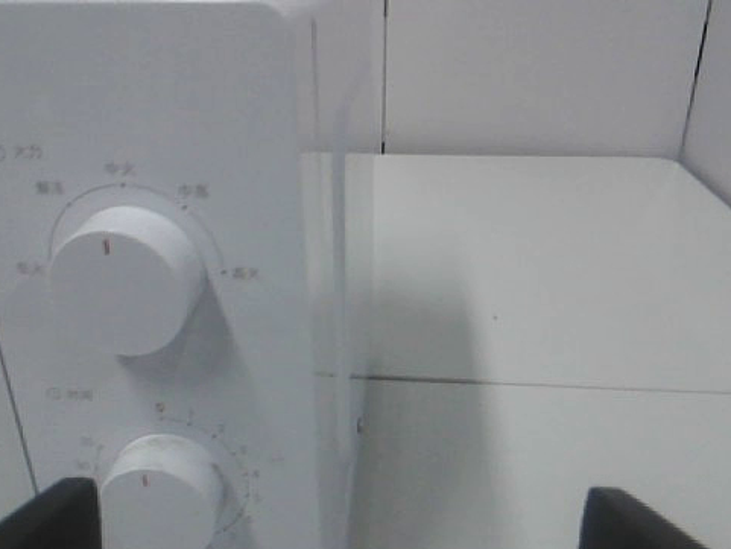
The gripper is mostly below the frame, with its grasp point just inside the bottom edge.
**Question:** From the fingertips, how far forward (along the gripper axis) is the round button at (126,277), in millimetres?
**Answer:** The round button at (126,277) is 83 mm ahead.

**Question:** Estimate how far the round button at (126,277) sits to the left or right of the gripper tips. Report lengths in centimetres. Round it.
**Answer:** Looks like 5 cm to the left.

